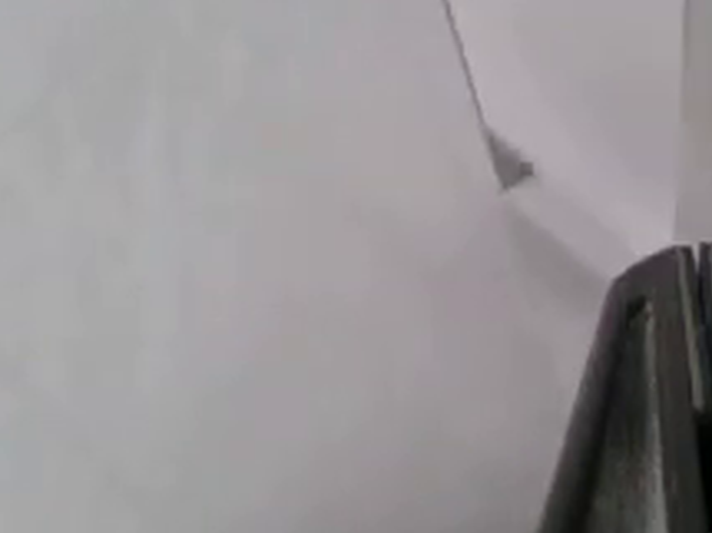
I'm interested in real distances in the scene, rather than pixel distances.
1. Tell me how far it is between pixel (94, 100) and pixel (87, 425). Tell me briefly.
Around 0.33 metres, point to point.
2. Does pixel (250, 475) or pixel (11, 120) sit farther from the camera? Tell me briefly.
It would be pixel (11, 120).
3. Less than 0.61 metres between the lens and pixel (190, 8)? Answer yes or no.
no
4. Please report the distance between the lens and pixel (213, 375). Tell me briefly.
Around 1.07 metres.
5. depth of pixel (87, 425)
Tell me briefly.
Maybe 1.10 metres.
